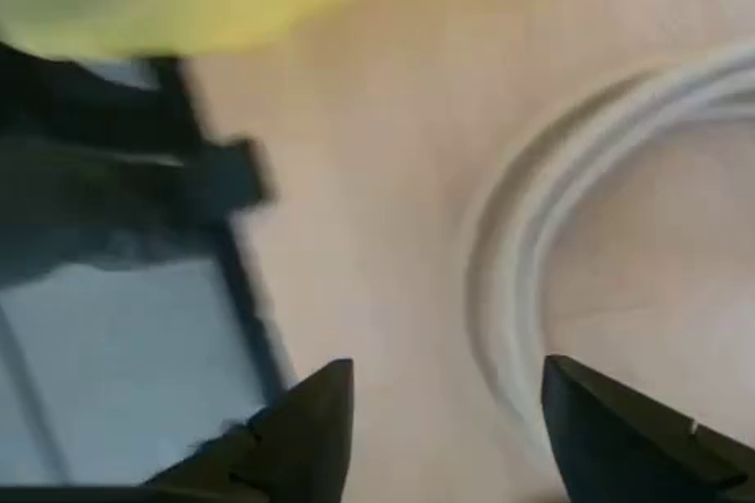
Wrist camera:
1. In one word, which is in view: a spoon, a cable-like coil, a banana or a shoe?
Coil
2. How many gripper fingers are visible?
There are two gripper fingers visible.
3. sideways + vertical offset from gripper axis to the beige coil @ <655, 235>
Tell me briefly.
6.2cm right and 1.8cm up should do it.
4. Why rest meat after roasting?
Resting lets the juices settle so the meat stays moist when cut.
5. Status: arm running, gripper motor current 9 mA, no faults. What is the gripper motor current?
9 mA
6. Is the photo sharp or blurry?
The photo is blurry.
